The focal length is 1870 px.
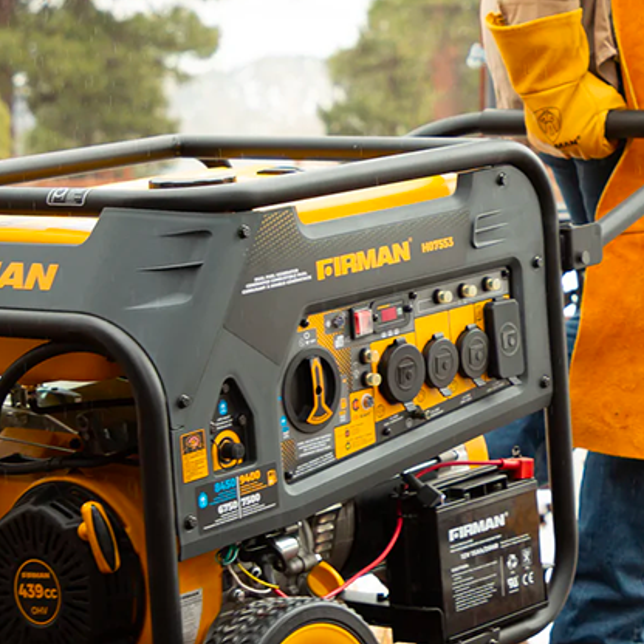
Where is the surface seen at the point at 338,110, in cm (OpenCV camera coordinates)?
(19, -253, 2229)

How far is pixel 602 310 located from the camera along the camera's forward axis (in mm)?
2999

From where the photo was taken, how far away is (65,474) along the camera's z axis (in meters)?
2.39

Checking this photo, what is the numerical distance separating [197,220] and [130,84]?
58.9ft

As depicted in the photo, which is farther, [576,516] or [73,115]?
[73,115]

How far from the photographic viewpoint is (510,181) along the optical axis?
2.71 meters

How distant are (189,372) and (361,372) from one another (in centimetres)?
37

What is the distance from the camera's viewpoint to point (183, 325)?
2.21 m

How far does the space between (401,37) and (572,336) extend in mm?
18059

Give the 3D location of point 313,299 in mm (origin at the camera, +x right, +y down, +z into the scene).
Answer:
(-11, -29, 2379)

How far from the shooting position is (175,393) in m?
2.19

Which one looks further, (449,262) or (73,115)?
(73,115)

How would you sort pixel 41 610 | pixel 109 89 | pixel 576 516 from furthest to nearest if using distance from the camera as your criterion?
1. pixel 109 89
2. pixel 576 516
3. pixel 41 610

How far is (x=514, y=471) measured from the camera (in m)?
2.78

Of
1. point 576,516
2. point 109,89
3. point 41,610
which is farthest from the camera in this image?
point 109,89

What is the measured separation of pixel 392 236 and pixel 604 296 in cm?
61

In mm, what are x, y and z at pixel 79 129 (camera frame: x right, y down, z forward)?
(-2615, -2082, 20139)

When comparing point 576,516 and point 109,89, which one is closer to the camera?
point 576,516

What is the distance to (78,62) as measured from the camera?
1950 centimetres

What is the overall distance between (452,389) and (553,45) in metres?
0.55

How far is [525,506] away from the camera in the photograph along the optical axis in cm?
276

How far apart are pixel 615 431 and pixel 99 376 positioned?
0.99 m

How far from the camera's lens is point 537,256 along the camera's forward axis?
9.04ft
